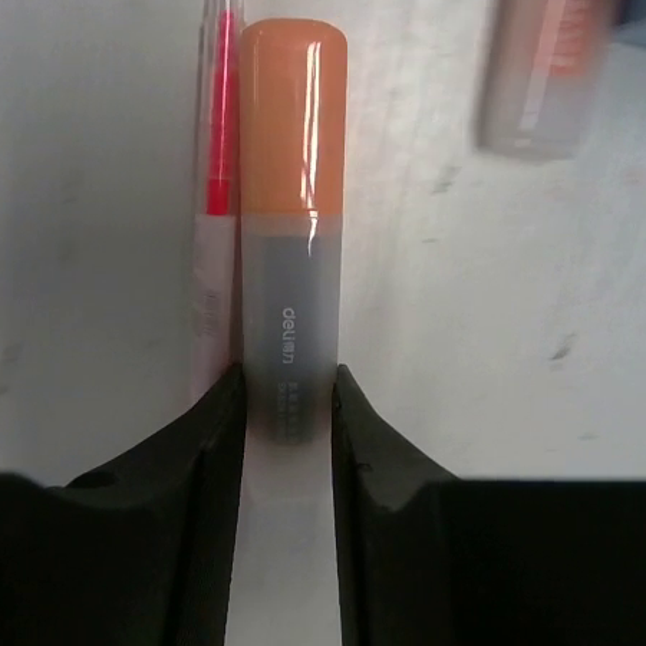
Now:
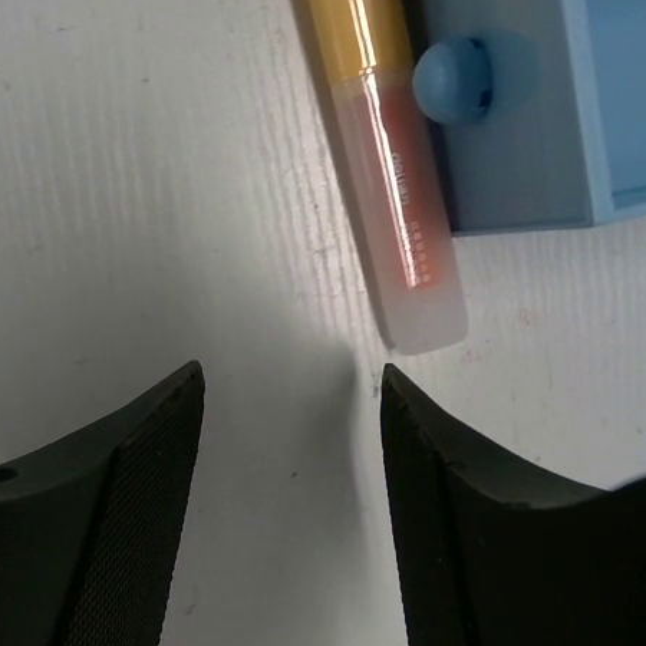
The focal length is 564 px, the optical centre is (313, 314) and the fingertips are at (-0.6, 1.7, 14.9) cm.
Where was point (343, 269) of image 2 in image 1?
[469, 26]
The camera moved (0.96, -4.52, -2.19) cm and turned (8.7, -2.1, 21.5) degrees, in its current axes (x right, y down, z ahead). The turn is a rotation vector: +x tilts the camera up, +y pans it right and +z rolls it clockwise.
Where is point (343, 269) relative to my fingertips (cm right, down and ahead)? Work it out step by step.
Match in image 1: (469, 26)
Lens distortion: small
With the camera's turn undone = (469, 26) rotated by (-8.7, 2.1, -21.5) degrees = (385, 86)
Shift in y = 86 - 269 = -183 px
Pixels from centre = 86 - 314 = -228 px
Depth = (focal length * move down - pixels from centre * move ahead) / shift = (564 * (-4.52) - (-228) * (-2.19)) / (-183) = (-2549.28 - 499.32) / (-183) = -3048.6 / (-183) = 16.7 cm
Right of the camera = (x - centre x) * depth / focal length = (343 - 313) * 16.7 / 564 = 0.9 cm
Down from the camera = (y - centre y) * depth / focal length = (269 - 314) * 16.7 / 564 = -1.3 cm
From the fingertips = (right, down, depth) - fingertips = (0.9, -1.3, 16.7) - (-0.6, 1.7, 14.9) = (1.5, -3.0, 1.8) cm
Between the fingers? no
